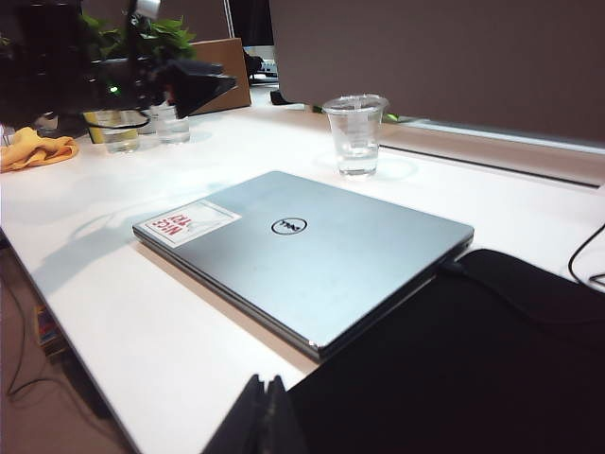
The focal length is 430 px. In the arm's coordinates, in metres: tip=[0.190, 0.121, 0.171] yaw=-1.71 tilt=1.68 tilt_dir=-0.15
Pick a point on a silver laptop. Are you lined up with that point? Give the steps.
Silver laptop: pixel (316, 259)
Spot straight below the gripper: below the picture
Offset right in the picture ≈ 0.003 m
Offset up in the picture ≈ 0.286 m
Picture right, in the arm's axes = (cos(yaw), sin(yaw)) = (cos(-1.71), sin(-1.71)) = (-0.139, -0.990)
Picture up, in the arm's axes = (-sin(yaw), cos(yaw)) = (0.990, -0.139)
Move = offset right × picture right + offset up × picture up = 0.003 × (-0.139, -0.990) + 0.286 × (0.990, -0.139) = (0.283, -0.043) m
Target = tip + move = (0.190, 0.121) + (0.283, -0.043) = (0.473, 0.078) m
Distance to move = √(0.283² + (-0.043)²) = 0.286 m
Lined up (within 0.02 m)? 0.286 ≥ 0.02, so no
